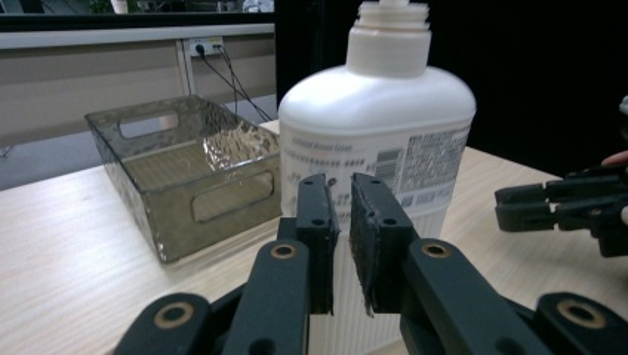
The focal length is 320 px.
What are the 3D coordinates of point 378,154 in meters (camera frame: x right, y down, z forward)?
(0.028, -0.010, 0.140)

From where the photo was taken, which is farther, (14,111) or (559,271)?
(14,111)

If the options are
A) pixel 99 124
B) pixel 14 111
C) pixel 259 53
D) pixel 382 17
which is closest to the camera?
pixel 382 17

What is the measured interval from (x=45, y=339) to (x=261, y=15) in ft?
4.007

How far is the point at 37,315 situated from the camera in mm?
247

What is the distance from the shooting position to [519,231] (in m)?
0.281

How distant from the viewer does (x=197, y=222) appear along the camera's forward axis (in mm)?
290

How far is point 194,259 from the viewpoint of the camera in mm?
298

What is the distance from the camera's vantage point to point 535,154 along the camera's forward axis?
1.025 metres

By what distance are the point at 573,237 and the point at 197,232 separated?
382 millimetres

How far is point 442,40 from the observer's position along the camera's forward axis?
1128 mm

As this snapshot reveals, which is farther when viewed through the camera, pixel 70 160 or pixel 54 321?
pixel 70 160

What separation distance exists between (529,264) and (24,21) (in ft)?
3.779

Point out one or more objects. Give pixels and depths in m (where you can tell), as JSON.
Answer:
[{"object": "bottle", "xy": [385, 126], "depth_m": 0.135}, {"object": "tray", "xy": [184, 178]}]

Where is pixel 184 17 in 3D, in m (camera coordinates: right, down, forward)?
(-0.420, -0.523, 1.035)

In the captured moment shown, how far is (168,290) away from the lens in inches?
10.55

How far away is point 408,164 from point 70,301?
285 mm

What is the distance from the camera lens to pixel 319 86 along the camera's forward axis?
0.451 ft
